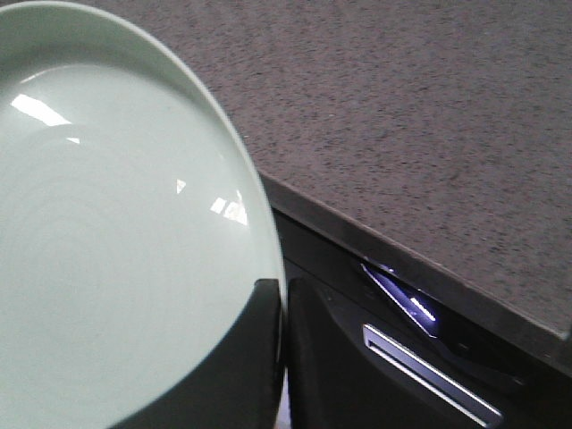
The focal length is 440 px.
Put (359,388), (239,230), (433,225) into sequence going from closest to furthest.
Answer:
(359,388)
(239,230)
(433,225)

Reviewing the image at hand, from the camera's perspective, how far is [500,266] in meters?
0.274

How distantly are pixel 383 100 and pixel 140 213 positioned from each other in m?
0.248

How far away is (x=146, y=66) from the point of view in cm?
14.8

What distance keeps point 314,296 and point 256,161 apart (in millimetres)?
241

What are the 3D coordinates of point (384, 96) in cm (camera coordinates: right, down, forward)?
(7.9, -8.2, 34.8)

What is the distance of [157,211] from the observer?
0.149 metres

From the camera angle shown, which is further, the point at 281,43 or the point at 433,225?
the point at 281,43

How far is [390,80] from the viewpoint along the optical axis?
353mm

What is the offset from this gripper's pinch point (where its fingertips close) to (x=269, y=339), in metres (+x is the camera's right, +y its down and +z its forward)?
(-0.003, -0.003, -0.035)

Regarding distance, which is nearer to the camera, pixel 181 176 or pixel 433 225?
pixel 181 176

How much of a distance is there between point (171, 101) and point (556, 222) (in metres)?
0.253

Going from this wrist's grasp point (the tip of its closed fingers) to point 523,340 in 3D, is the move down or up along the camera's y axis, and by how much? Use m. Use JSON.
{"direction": "down", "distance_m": 0.055}

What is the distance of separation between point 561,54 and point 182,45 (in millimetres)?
335

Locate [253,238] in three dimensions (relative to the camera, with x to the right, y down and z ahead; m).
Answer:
(-0.010, 0.012, 0.140)

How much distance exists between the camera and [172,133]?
0.150m

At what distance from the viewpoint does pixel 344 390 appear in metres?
0.068

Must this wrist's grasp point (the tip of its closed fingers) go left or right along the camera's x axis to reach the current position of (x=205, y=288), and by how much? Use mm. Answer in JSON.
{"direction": "left", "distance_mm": 25}

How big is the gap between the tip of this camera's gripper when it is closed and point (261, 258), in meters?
0.022

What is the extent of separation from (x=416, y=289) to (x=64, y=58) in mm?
253

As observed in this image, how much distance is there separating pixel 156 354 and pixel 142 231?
4.1 centimetres

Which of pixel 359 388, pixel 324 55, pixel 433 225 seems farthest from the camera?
pixel 324 55

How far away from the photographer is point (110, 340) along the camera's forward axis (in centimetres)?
15.0

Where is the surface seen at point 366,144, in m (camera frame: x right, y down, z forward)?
(0.062, -0.043, 0.332)

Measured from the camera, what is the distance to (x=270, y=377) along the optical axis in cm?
7.3

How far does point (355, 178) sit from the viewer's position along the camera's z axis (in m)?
0.318
